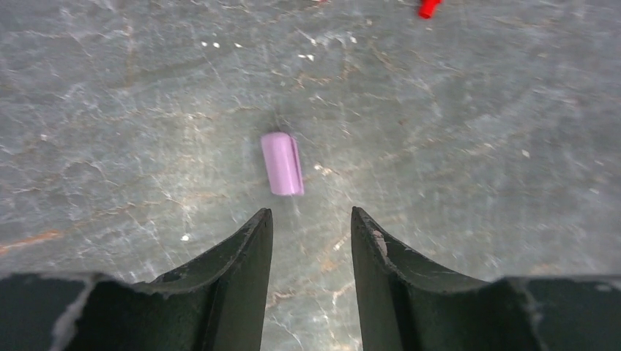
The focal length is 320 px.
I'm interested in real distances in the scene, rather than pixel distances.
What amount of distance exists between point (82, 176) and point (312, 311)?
189 millimetres

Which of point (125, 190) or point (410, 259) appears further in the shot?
point (125, 190)

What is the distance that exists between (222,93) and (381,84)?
10.9 centimetres

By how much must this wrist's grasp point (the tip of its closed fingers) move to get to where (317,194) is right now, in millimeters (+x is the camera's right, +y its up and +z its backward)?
(3, 5, -82)

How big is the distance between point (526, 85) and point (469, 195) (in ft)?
0.307

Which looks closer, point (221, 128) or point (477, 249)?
point (221, 128)

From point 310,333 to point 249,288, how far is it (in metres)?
0.189

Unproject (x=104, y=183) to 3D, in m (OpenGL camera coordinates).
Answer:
(-0.139, -0.004, -0.207)

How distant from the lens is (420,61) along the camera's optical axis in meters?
0.223

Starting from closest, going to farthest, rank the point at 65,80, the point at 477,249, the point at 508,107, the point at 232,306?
the point at 232,306, the point at 65,80, the point at 508,107, the point at 477,249

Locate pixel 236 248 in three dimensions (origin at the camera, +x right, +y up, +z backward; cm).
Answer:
(-2.4, -2.2, -9.4)

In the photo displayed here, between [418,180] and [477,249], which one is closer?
[418,180]

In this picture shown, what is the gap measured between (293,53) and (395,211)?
0.451 ft

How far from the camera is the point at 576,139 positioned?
256mm

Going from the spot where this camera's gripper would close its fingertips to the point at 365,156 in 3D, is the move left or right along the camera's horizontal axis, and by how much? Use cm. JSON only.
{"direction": "right", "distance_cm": 3.9}

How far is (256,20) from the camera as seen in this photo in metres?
0.201

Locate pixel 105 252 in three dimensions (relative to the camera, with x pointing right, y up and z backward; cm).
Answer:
(-14.5, -5.3, -21.6)

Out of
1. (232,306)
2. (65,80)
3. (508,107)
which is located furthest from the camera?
(508,107)

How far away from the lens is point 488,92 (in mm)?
235

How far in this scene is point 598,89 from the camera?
0.250m

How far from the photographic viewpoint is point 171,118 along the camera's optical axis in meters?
0.205

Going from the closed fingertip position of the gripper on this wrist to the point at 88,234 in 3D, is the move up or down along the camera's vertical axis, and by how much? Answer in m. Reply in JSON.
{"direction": "down", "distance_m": 0.021}

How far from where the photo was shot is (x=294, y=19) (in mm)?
204

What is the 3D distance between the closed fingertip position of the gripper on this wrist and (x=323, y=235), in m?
0.093

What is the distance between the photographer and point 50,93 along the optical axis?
7.54 inches

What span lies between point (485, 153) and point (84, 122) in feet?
0.926

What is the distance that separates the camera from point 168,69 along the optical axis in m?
0.199
